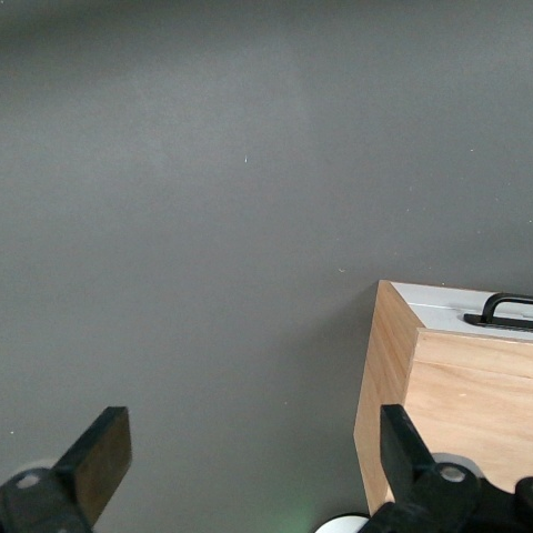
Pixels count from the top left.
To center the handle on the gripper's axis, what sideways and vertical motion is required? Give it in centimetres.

right 23.6 cm, then up 0.7 cm

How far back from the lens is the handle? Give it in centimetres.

45.1 cm

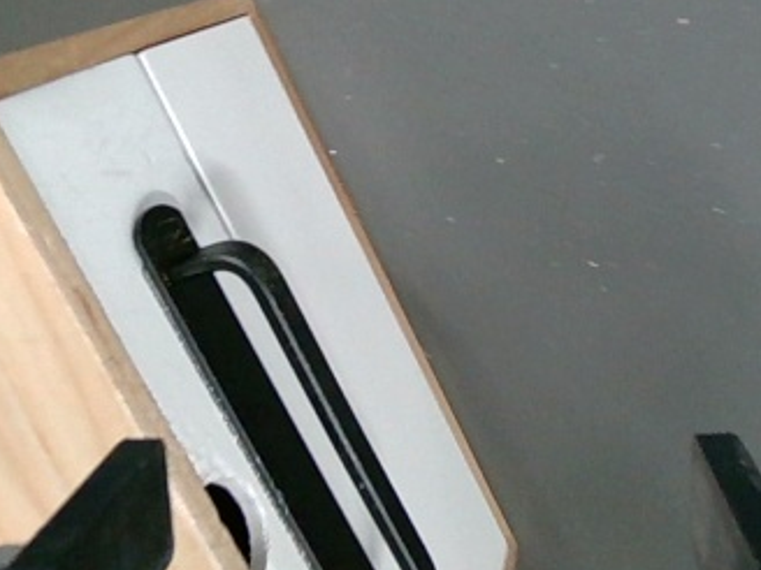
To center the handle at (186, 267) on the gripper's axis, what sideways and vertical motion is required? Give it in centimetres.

left 9.3 cm, then up 1.2 cm

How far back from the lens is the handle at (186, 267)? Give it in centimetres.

30.6 cm

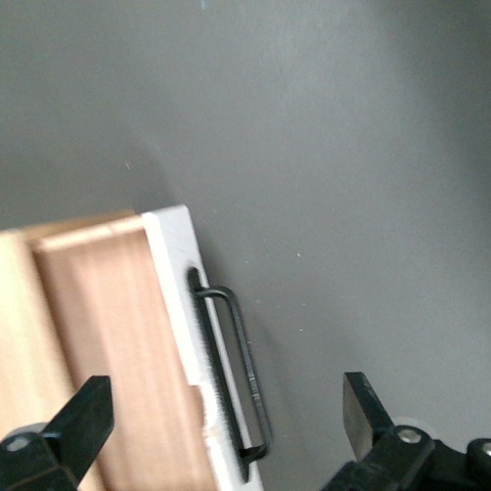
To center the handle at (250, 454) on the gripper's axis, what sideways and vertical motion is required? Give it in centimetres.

right 0.6 cm, then down 14.0 cm

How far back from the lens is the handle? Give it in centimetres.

35.8 cm

